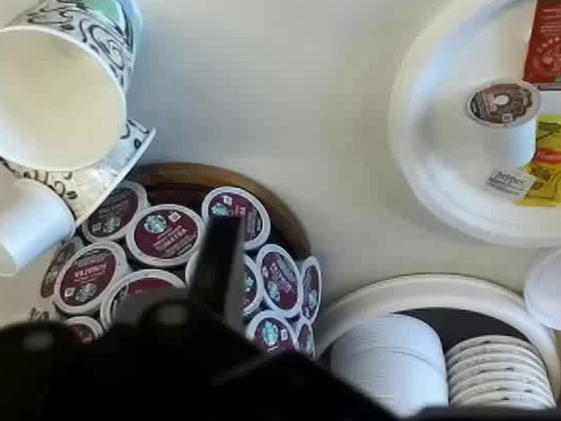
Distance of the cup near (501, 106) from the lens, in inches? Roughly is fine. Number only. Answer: 19
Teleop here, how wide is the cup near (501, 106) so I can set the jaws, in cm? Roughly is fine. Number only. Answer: 4
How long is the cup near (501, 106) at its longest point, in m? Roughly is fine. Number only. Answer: 0.06
